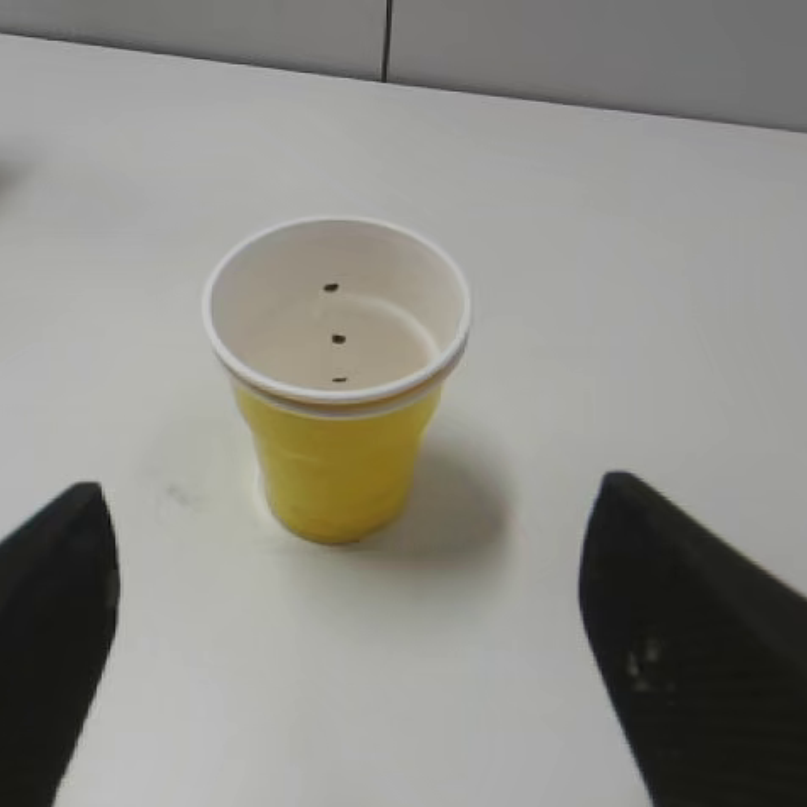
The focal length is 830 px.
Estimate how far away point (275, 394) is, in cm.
20.2
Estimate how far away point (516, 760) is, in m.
0.220
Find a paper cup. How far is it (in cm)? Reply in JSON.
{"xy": [338, 317], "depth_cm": 25.8}
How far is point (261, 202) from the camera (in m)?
0.386
